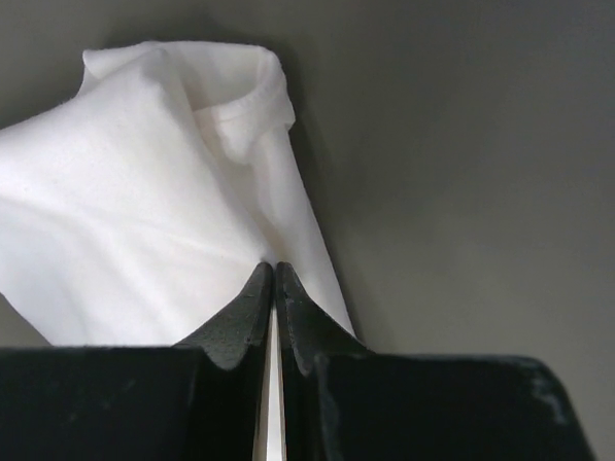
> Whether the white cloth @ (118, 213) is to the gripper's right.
no
